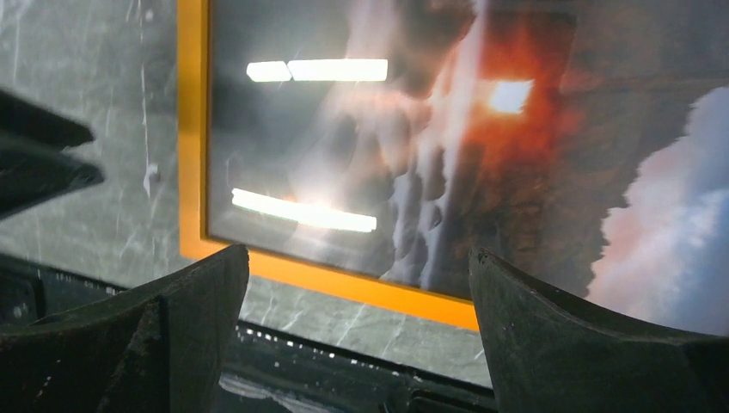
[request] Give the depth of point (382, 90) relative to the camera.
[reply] 0.257 meters
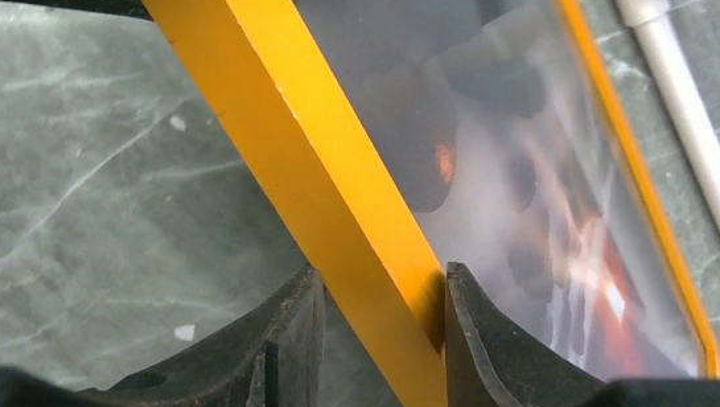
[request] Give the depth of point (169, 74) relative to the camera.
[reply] 0.292 meters
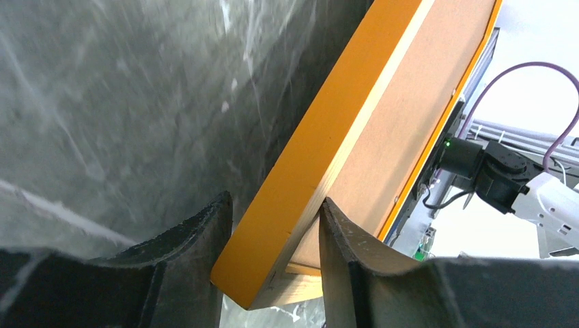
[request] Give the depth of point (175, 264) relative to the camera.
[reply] 0.070 meters
